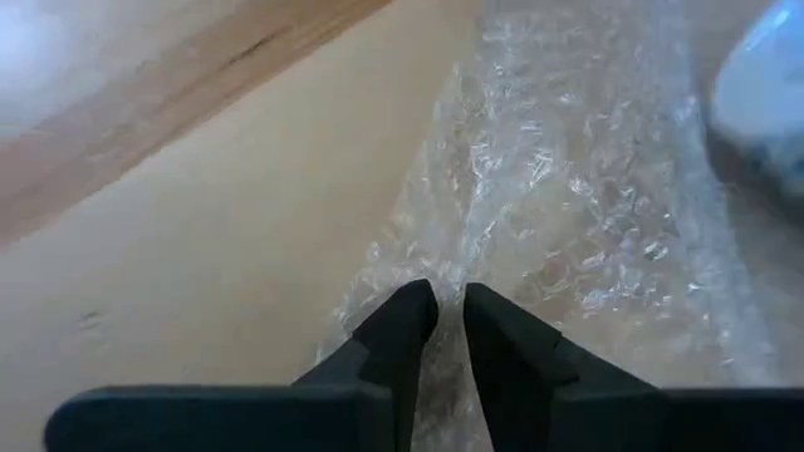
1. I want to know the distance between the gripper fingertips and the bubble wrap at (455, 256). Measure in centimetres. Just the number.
1.2
